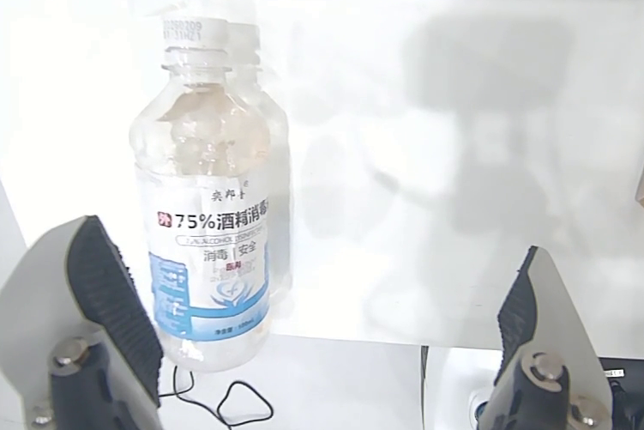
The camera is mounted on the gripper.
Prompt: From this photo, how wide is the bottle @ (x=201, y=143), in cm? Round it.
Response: 6

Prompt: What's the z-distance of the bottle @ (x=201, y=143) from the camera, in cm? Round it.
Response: 18

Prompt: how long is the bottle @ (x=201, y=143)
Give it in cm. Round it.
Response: 18

